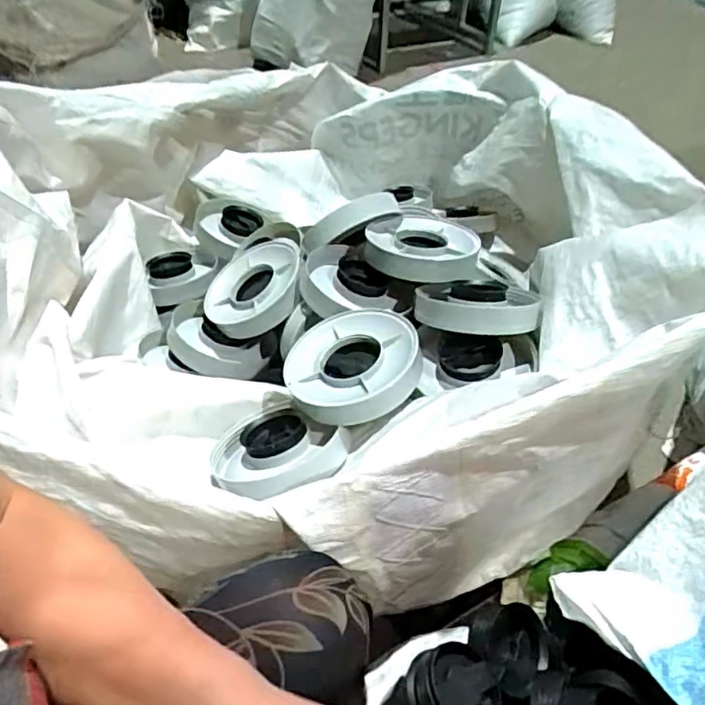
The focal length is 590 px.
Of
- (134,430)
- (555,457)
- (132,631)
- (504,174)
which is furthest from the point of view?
(504,174)

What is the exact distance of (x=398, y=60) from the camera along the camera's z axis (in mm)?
2572

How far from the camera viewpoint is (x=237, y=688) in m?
0.28

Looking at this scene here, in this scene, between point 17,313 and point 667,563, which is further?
point 17,313

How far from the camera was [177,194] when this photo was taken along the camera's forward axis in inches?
49.06

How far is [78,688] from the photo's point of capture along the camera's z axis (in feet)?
0.95

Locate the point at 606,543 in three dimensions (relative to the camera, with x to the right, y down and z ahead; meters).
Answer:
(0.277, 0.208, 0.643)

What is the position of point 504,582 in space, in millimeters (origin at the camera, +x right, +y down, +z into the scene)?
(151, 229, 587)

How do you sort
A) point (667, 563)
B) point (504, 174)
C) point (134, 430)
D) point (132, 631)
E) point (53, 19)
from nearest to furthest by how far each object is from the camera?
point (132, 631) < point (667, 563) < point (134, 430) < point (504, 174) < point (53, 19)

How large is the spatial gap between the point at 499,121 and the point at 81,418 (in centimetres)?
103.9

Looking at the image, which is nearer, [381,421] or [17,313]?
[381,421]

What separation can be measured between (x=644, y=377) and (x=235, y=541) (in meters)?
0.35

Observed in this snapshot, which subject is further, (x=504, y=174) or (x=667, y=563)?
(x=504, y=174)

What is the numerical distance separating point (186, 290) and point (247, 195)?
32.8cm

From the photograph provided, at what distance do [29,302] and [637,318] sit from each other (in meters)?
0.72

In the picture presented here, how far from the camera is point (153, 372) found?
2.416ft

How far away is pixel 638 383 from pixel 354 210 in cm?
45.2

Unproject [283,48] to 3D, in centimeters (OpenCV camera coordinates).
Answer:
(-25.0, -110.3, 214.3)

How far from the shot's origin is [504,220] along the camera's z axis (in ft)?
4.38

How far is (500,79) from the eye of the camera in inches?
47.86

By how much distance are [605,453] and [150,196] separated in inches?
36.05

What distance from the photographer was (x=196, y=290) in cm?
100.1

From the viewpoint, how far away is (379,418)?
0.65m
